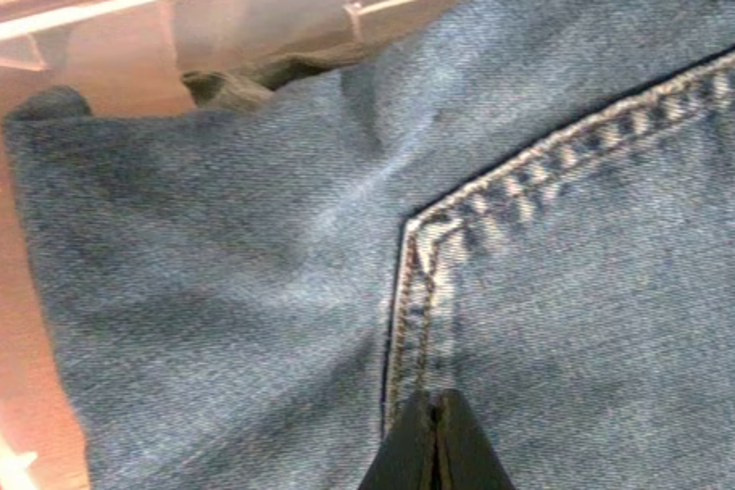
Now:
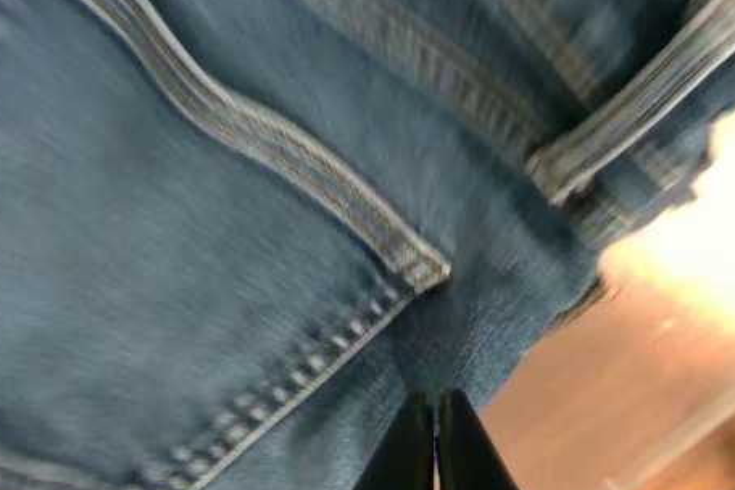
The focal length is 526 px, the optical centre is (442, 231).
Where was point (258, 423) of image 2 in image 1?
out of view
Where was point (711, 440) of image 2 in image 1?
out of view
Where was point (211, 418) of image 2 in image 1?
out of view
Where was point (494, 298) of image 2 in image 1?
out of view
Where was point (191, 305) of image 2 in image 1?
[700, 449]
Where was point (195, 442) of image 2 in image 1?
out of view
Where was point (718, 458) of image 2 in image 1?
out of view
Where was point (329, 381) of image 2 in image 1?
out of view
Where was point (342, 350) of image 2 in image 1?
out of view
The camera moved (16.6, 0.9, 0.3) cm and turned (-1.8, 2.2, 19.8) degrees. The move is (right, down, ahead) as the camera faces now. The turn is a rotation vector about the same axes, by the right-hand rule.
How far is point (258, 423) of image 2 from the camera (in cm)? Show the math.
In image 1: out of view, so can't triangulate
Depth by eye ~ 16.5 cm
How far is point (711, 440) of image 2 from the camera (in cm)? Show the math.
In image 1: out of view, so can't triangulate
Depth by eye ~ 34.7 cm
